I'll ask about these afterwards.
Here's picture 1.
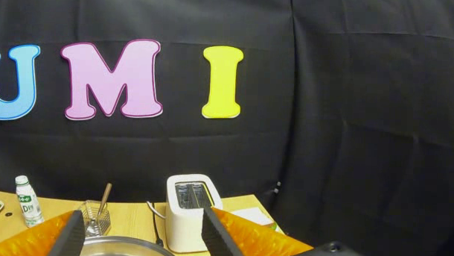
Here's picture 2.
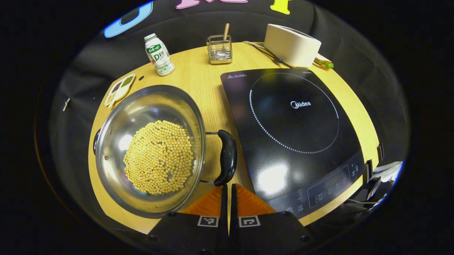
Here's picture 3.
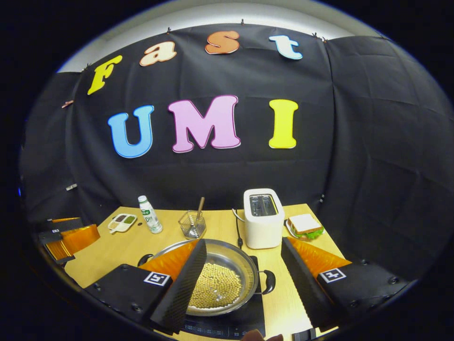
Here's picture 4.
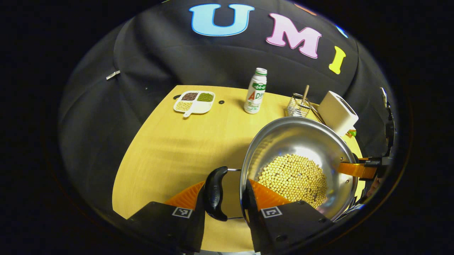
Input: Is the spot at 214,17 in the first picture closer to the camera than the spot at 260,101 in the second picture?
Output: No
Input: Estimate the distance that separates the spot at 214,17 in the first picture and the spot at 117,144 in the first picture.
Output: 71.4 cm
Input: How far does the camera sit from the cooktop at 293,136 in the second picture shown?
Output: 16.2 cm
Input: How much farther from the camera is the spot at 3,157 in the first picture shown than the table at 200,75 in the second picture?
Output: 33.0 cm
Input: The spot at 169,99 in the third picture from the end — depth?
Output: 20.4 cm
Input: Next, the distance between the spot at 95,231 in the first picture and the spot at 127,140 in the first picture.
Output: 44.4 cm
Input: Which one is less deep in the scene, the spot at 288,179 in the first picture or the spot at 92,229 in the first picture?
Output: The spot at 92,229 in the first picture
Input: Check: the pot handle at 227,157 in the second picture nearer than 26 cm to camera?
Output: Yes
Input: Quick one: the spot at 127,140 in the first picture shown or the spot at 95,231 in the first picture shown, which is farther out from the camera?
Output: The spot at 127,140 in the first picture shown
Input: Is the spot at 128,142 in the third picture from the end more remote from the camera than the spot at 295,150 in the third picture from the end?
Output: Yes
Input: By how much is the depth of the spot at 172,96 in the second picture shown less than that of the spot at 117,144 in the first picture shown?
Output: 66.8 cm
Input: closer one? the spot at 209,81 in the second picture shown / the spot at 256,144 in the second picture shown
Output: The spot at 256,144 in the second picture shown
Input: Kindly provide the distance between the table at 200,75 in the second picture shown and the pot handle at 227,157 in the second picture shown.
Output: 30.5 cm
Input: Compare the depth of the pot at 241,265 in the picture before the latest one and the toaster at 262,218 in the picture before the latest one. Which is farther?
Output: The toaster
